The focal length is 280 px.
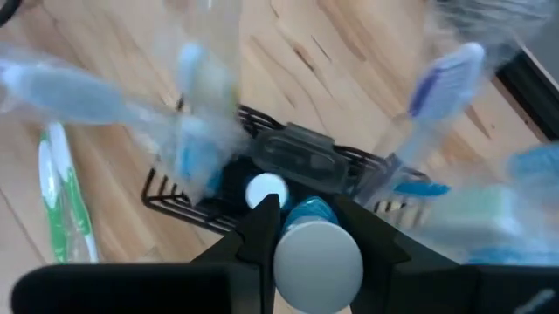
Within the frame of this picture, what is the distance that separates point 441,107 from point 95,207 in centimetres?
28.1

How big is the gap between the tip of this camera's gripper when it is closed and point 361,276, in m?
0.042

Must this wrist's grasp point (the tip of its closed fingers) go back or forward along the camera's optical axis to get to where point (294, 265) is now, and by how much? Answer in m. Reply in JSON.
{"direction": "back", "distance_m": 0.041}

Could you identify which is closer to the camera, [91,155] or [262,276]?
[262,276]

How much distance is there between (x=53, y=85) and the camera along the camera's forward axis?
73mm

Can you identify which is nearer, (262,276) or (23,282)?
(23,282)

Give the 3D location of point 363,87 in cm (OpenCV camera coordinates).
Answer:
(8.1, -6.8, 27.5)

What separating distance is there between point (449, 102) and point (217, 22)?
246mm

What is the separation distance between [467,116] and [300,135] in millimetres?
200

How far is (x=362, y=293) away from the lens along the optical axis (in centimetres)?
7.5

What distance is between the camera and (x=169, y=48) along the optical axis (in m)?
0.275

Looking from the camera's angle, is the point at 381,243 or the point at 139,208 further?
the point at 139,208

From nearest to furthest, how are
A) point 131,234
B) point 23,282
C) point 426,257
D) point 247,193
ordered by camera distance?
point 23,282
point 426,257
point 247,193
point 131,234

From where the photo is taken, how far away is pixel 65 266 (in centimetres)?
3.7

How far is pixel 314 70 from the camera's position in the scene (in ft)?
0.906

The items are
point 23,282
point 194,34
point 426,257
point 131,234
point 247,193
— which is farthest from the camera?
point 194,34

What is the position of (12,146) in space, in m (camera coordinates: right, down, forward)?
(-0.248, -0.010, 0.261)

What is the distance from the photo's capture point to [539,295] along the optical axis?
0.117ft

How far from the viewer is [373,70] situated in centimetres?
27.7

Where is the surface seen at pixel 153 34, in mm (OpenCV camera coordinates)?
(-124, -121, 277)

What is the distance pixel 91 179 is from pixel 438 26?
368 millimetres

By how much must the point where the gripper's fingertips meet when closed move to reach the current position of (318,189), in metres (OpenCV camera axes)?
(0.012, 0.000, 0.060)

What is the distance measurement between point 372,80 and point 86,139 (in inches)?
10.91

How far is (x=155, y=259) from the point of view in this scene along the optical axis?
0.828ft

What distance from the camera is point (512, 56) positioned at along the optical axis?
270mm

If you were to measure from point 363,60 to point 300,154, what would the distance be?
0.160m

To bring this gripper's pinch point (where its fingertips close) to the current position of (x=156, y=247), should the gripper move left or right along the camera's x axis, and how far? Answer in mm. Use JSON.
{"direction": "left", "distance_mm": 121}
